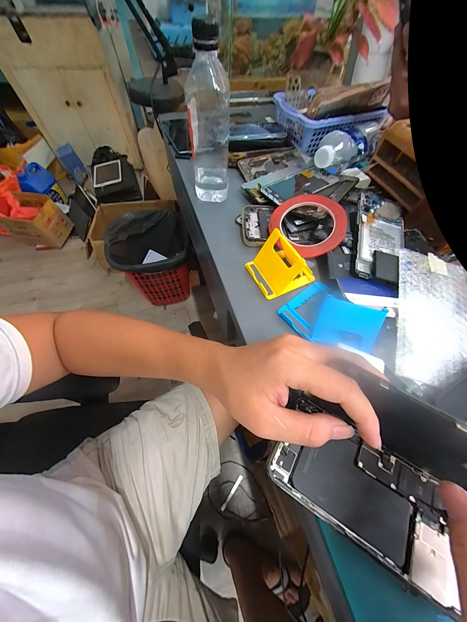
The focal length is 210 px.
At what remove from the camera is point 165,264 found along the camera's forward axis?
802 mm

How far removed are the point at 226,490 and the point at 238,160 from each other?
101.4 cm

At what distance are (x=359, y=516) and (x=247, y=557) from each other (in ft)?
2.497

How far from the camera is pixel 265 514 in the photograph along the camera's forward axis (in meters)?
0.701

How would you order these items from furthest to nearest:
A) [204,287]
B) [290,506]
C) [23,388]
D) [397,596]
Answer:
[204,287], [290,506], [23,388], [397,596]

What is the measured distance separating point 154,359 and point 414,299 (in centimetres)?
32.3

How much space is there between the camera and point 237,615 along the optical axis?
0.357 meters

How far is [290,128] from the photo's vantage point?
1.479 feet

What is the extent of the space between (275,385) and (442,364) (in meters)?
0.212

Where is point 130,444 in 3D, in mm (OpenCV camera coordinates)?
(-193, 251, 385)

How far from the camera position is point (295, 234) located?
333 mm

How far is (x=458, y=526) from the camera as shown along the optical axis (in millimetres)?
112

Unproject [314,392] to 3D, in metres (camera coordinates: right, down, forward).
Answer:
(0.059, 0.060, 0.151)

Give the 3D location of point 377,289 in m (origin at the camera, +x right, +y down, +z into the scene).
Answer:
(0.188, -0.029, 0.269)

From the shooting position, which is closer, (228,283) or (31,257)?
(228,283)

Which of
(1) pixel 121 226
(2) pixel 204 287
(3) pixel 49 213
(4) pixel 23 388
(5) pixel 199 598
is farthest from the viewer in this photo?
(3) pixel 49 213

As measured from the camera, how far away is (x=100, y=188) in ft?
4.110

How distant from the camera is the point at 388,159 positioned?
0.362m

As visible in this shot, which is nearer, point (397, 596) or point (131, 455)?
point (397, 596)

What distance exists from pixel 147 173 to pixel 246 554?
2.154 meters

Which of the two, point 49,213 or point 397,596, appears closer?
point 397,596

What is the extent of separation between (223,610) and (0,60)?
2.989 m

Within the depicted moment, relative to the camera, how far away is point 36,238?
3.912ft
